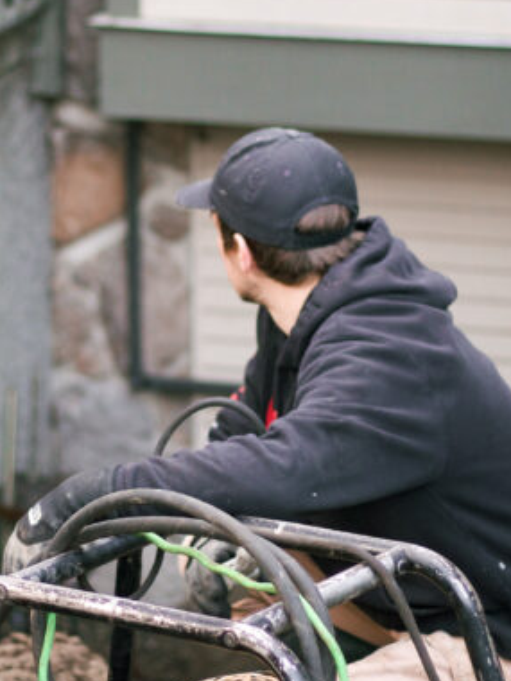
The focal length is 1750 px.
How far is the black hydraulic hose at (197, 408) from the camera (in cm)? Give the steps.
Endpoints: (153, 451), (266, 425)
Actual size ≈ 21.4 cm
Size in the image = √((266 − 153)² + (451 − 425)²) = 116 px
Depth = focal length × actual size / size in the image = 1750 × 21.4 / 116 = 322.8 cm
